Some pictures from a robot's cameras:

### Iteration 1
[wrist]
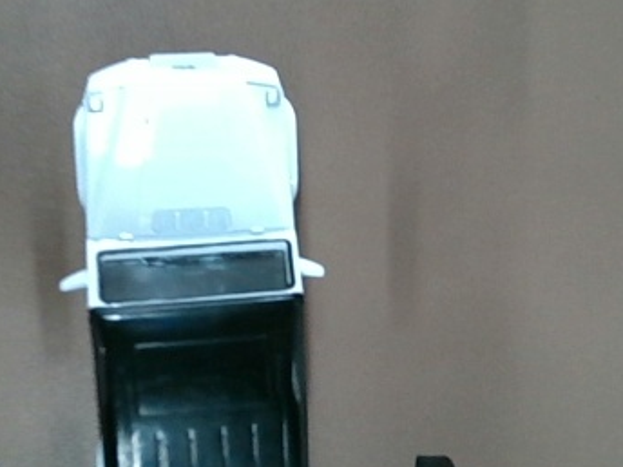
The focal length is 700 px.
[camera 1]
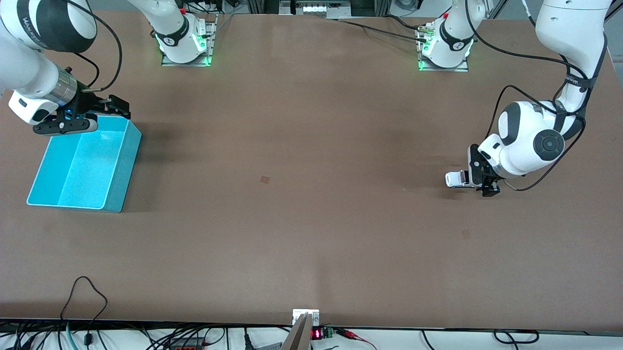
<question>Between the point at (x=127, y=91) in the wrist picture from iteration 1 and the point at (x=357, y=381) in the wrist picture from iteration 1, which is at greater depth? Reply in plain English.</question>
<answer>the point at (x=357, y=381) in the wrist picture from iteration 1</answer>

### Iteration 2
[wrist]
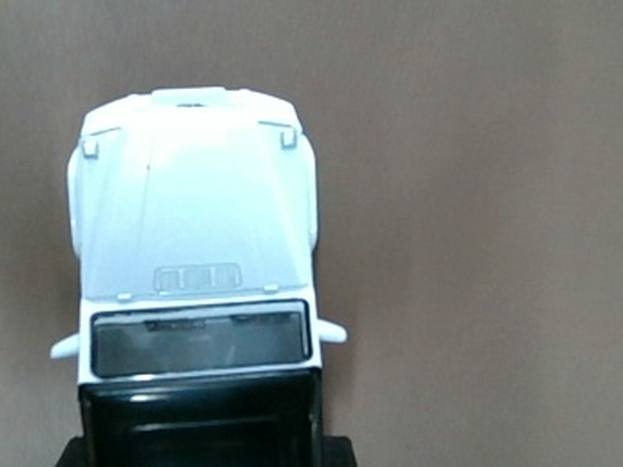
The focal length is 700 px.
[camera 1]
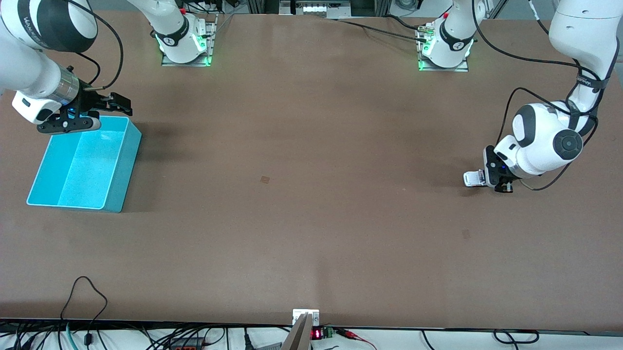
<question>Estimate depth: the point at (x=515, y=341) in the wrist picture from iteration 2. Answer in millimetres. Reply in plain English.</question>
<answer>186 mm from the camera.</answer>
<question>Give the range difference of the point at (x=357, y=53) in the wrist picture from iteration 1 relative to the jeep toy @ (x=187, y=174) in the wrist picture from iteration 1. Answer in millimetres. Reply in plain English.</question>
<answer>It's 37 mm deeper.</answer>
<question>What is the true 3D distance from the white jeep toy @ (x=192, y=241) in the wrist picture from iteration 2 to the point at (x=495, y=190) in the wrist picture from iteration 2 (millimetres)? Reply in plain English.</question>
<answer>About 82 mm.</answer>
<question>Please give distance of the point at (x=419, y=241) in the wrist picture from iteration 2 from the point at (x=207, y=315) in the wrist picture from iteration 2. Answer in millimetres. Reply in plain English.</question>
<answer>roughly 65 mm</answer>
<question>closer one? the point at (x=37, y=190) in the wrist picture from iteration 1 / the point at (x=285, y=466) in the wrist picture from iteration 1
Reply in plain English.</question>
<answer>Going with the point at (x=285, y=466) in the wrist picture from iteration 1.</answer>
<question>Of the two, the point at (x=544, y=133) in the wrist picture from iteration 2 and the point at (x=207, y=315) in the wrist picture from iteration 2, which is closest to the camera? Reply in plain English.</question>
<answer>The point at (x=207, y=315) in the wrist picture from iteration 2.</answer>
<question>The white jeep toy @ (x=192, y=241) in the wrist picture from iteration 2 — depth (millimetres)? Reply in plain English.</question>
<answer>About 136 mm.</answer>
